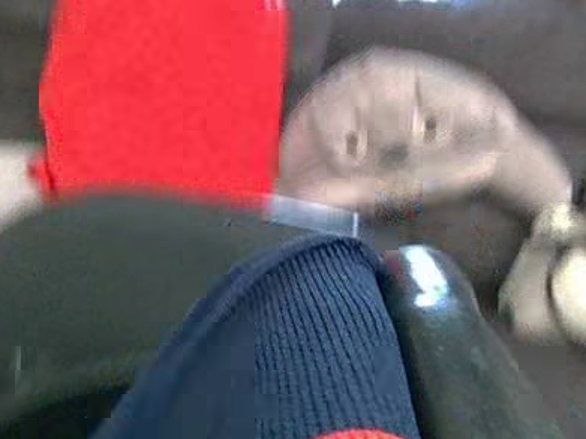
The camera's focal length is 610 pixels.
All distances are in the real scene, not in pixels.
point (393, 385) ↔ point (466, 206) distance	0.963 m.
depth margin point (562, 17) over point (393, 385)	0.998 m.
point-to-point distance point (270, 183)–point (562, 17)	0.588 m.
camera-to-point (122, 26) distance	0.932 m.
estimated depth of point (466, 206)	0.988 m.
